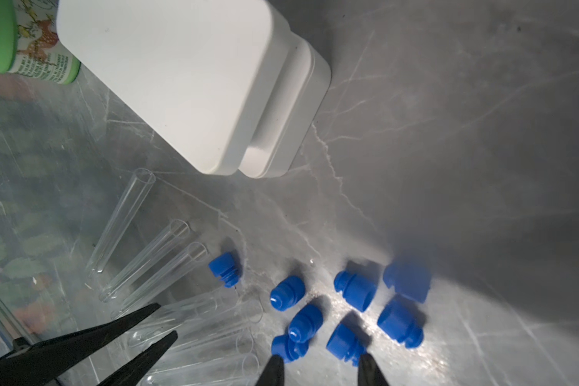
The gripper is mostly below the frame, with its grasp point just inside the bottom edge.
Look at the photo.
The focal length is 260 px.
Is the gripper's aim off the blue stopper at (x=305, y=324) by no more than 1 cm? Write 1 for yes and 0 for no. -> 0
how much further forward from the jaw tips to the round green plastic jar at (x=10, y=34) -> ~17.1 cm
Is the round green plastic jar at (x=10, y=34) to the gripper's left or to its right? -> Left
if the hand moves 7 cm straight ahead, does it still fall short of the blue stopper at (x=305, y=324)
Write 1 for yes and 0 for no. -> 0
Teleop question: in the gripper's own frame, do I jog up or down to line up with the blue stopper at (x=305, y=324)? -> Down
